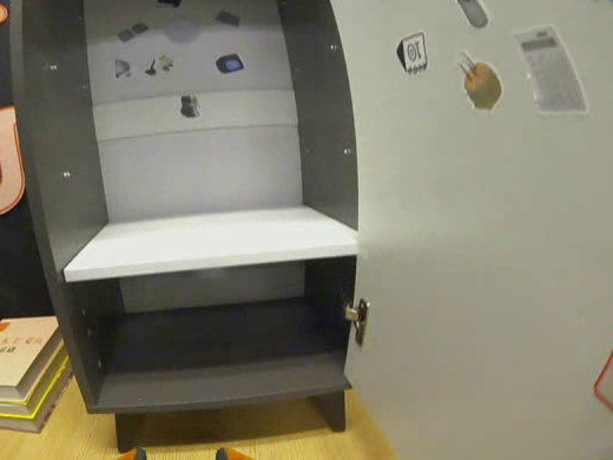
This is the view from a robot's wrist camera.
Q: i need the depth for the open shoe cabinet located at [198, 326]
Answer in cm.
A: 55.8 cm
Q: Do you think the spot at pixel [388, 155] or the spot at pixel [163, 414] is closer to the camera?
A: the spot at pixel [388, 155]
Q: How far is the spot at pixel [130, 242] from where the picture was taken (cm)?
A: 42.9 cm
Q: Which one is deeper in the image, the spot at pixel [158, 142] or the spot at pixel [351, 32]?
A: the spot at pixel [158, 142]
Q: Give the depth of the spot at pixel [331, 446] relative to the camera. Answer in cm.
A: 43.4 cm
